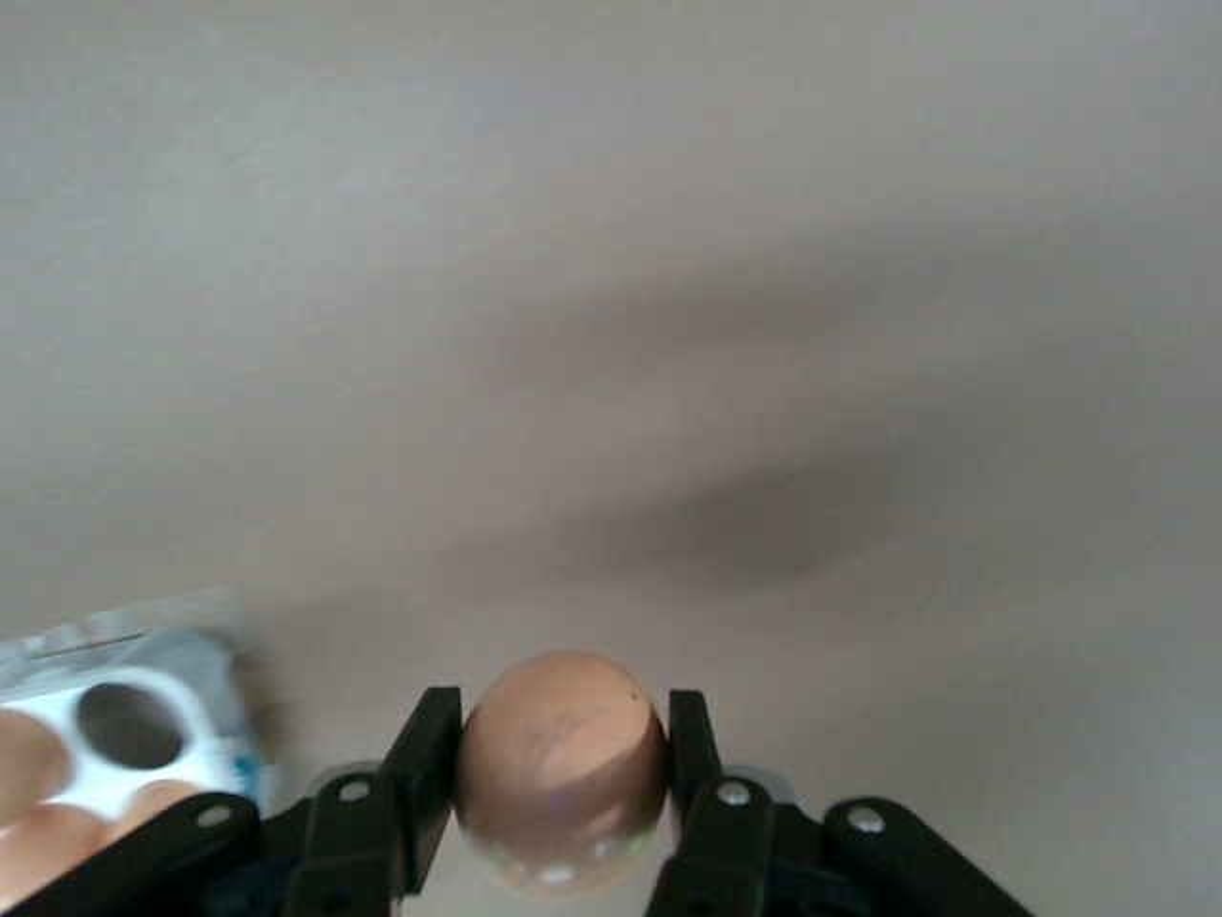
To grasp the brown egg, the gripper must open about 40 millimetres.
